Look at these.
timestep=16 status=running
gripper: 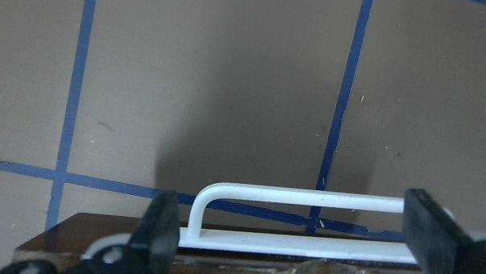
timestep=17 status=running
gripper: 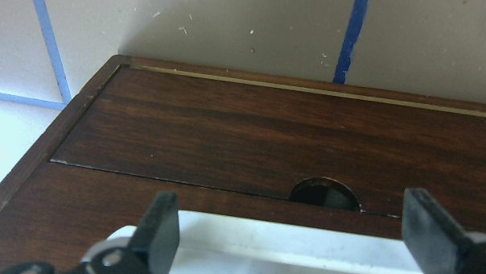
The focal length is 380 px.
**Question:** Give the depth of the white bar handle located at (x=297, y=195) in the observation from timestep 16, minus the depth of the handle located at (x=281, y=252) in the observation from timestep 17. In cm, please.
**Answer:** 4.5 cm.

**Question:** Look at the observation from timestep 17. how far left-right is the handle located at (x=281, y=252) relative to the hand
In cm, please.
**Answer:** Left: 0.3 cm.

